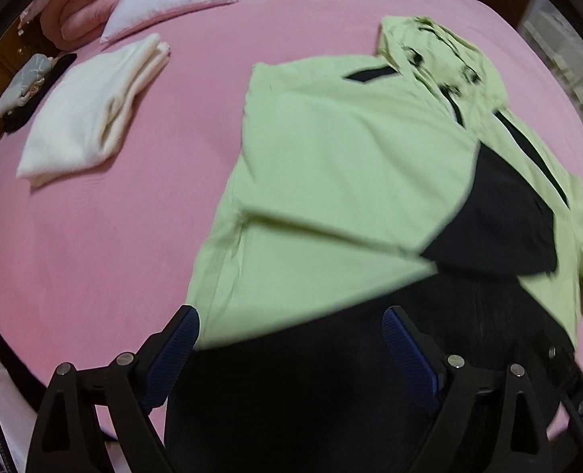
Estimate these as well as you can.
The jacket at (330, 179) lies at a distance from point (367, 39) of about three hundred twenty-seven millimetres.
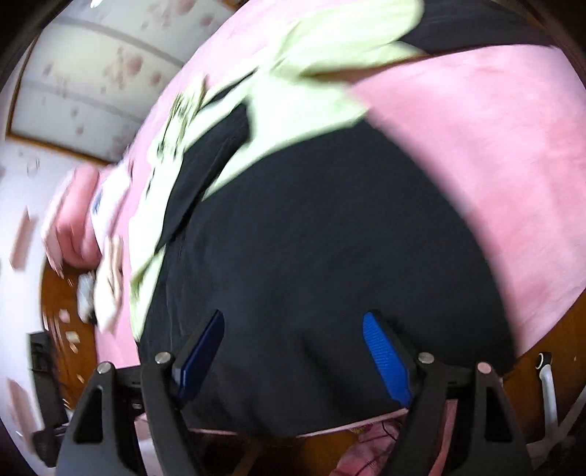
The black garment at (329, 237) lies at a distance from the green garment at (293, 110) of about one hundred forty-five millimetres.
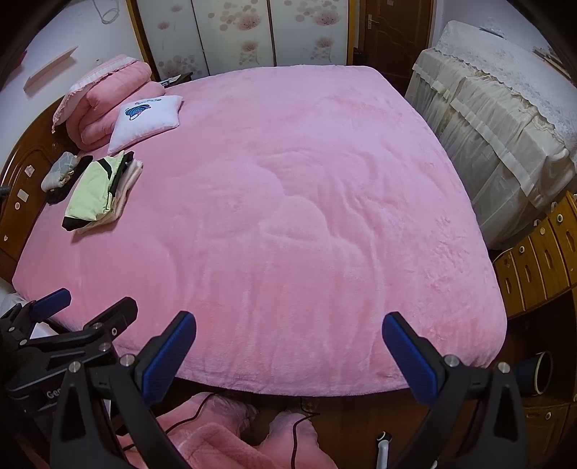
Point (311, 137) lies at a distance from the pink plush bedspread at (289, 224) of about three hundred thirty-nine millimetres.
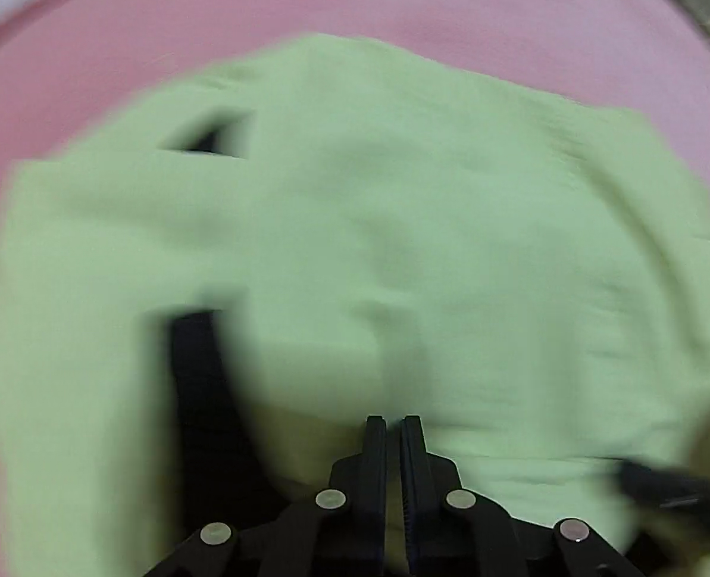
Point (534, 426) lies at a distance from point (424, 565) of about seventy-one millimetres.
